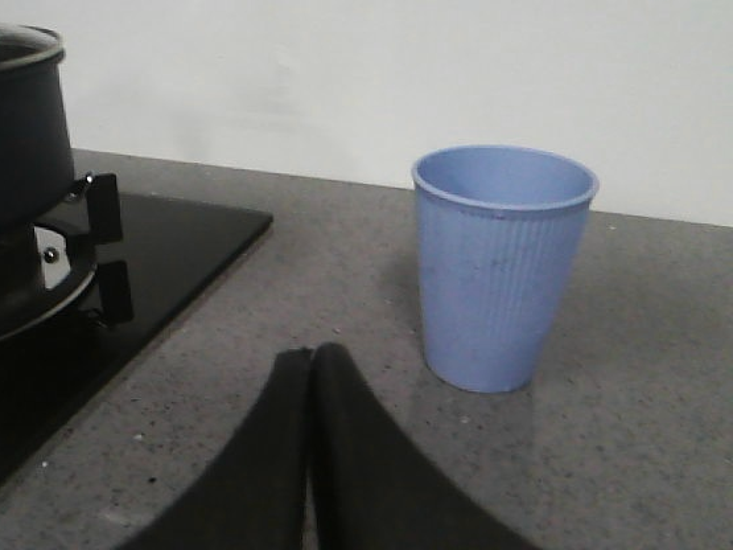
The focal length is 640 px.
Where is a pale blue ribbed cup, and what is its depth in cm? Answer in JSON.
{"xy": [502, 212], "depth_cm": 26.2}
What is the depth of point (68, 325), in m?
0.368
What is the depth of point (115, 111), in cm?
65.1
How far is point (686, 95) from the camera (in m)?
0.475
